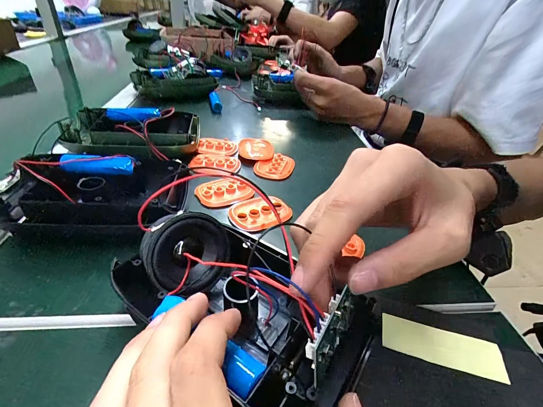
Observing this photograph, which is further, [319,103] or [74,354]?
[319,103]

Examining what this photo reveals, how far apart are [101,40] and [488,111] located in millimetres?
1961

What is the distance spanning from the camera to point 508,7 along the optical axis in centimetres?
40.7

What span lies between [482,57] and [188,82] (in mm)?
494

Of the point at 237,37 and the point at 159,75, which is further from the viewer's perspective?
the point at 237,37

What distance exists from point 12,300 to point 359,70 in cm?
87.2

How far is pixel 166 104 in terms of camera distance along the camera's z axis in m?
0.56

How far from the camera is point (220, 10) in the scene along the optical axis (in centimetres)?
117.9

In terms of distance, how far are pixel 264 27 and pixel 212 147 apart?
1.07 metres

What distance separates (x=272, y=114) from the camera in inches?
22.05

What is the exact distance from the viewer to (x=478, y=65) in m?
0.45

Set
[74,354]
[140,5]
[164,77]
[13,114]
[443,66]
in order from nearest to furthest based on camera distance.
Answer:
[74,354] < [443,66] < [164,77] < [13,114] < [140,5]

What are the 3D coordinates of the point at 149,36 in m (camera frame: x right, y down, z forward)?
(-0.465, -0.640, 1.120)

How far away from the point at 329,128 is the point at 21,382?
1.704ft

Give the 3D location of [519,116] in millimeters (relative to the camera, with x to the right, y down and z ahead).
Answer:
(364, -127, 430)

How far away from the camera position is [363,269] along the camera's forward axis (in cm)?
14.4

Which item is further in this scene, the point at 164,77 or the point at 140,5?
the point at 140,5

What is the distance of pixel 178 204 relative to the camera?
29.9 cm

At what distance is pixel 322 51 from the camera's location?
67.2 cm

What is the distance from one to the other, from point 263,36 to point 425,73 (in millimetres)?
988

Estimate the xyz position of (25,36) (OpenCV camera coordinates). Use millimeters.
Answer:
(-850, -576, 1012)

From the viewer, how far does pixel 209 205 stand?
30.4cm

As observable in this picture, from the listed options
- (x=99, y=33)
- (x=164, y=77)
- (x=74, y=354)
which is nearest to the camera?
(x=74, y=354)
